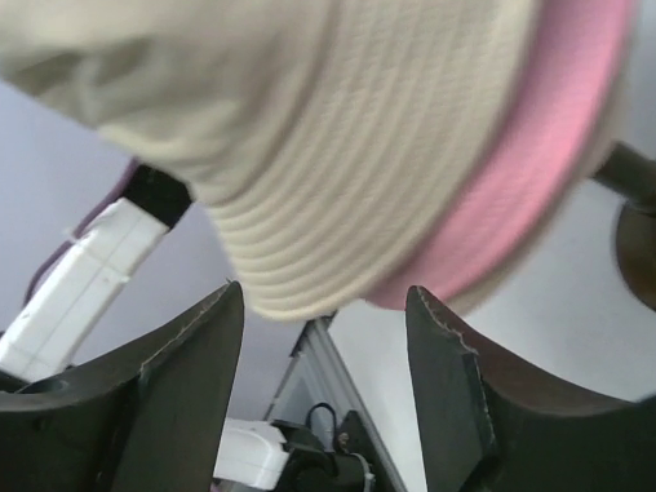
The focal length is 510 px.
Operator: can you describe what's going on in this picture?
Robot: two dark gripper fingers reach in from the bottom, with a beige and pink fabric item close to the camera above them. behind it there's a pale surface with a metal edge, some white and black robot parts on the left and a dark stand on the right.
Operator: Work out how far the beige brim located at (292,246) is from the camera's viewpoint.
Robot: 19.0 centimeters.
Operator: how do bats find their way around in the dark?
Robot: most bats use echolocation, making high-pitched sounds and listening for the echoes.
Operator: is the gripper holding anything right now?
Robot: it doesn't look like it, the fingers are apart with nothing clearly gripped between them.
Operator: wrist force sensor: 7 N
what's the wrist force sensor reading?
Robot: 7 newtons
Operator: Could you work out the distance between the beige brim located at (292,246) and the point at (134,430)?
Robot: 11.9 centimeters.
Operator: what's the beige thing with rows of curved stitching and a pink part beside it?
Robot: a fabric hat
